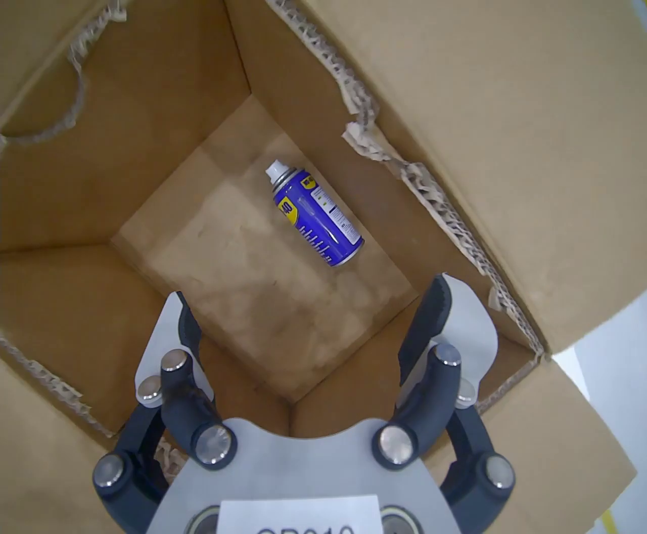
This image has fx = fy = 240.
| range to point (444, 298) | 3.5 inches. |
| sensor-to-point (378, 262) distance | 11.2 inches. |
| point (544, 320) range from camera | 5.3 inches. |
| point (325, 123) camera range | 6.3 inches. |
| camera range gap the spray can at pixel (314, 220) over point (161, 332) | 5.4 inches. |
